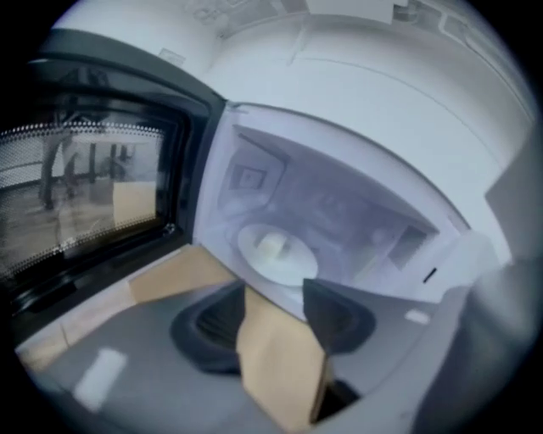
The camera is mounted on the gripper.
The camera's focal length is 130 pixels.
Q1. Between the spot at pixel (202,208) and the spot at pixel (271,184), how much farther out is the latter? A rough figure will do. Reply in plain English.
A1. 19 cm behind.

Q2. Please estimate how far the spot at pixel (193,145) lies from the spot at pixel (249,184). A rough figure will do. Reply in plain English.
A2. 18 cm or so.

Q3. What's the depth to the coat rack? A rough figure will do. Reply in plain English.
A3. I don't see the coat rack anywhere in the frame.

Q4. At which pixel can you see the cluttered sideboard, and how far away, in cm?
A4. This image doesn't seem to have a cluttered sideboard in it.

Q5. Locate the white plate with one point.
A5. (271,250)

